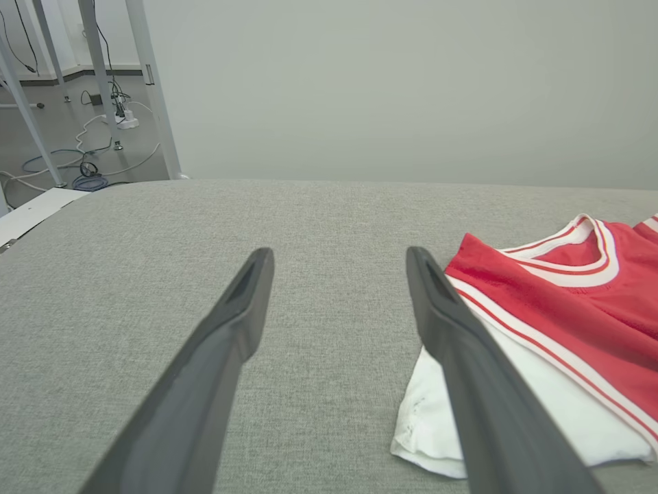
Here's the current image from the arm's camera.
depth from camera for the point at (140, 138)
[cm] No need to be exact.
151
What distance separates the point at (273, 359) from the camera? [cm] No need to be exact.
22
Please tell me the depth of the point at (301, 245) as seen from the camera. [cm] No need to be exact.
31
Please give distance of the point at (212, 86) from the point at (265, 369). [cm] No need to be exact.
54
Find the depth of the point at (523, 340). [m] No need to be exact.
0.23
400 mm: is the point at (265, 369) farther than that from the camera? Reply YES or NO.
NO
